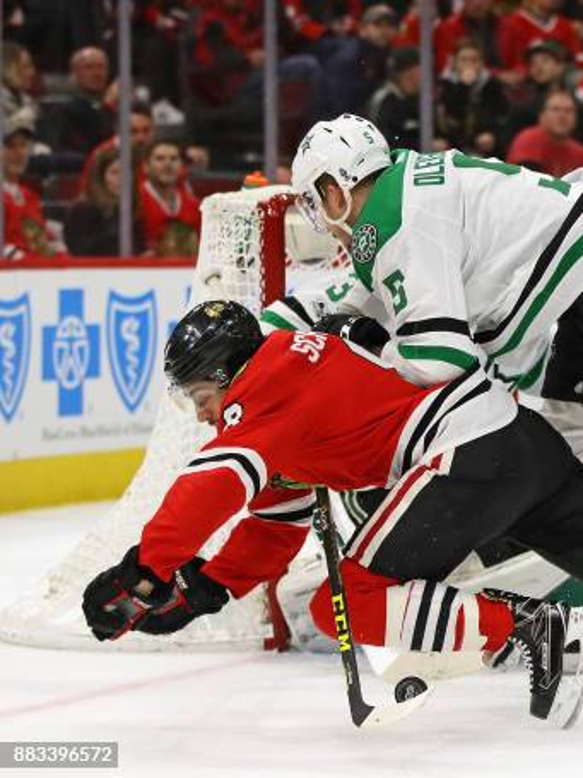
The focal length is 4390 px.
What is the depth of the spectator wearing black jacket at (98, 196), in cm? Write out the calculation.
Edges: (106, 150), (106, 256)
Real size ≈ 37.6 cm
Size in pixels = 256 − 150 = 106 px
Depth = focal length × real size / size in pixels = 4390 × 37.6 / 106 = 1557.2 cm
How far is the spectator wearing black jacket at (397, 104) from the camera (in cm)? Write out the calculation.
Edges: (396, 49), (396, 147)
Real size ≈ 36.4 cm
Size in pixels = 147 − 49 = 98 px
Depth = focal length × real size / size in pixels = 4390 × 36.4 / 98 = 1630.6 cm
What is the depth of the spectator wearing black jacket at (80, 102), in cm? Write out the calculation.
Edges: (102, 48), (55, 150)
Real size ≈ 39.9 cm
Size in pixels = √((102 − 55)² + (150 − 48)²) = 112 px
Depth = focal length × real size / size in pixels = 4390 × 39.9 / 112 = 1563.9 cm
